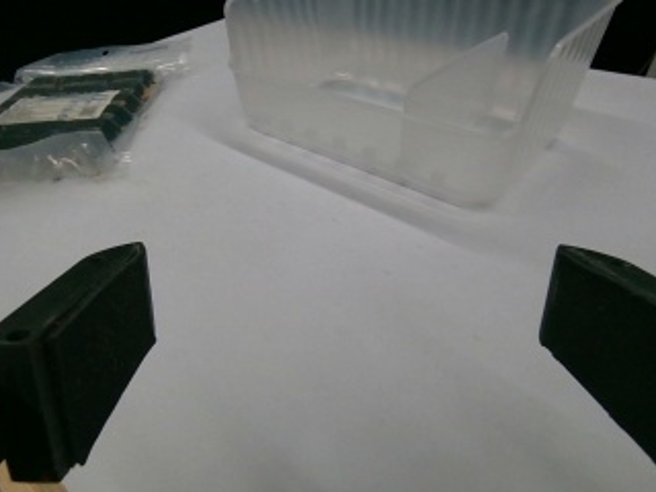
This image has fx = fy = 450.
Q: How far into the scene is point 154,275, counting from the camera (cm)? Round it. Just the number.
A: 23
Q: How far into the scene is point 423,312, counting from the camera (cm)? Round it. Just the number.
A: 21
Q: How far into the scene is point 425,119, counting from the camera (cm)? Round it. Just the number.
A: 24
